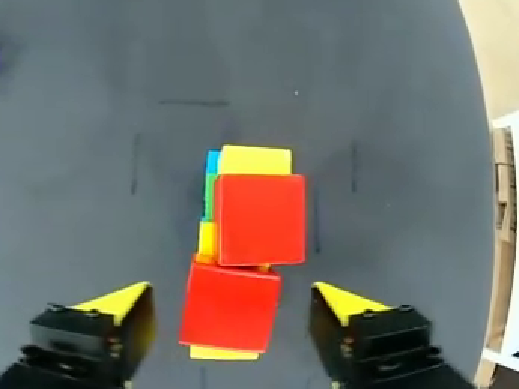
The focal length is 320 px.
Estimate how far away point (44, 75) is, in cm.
21.2
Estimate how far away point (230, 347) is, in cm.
10.2
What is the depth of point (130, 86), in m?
0.220
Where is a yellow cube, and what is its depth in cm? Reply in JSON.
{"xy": [238, 158], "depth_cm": 13.4}
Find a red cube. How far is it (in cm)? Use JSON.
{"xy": [257, 208], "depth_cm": 10.3}
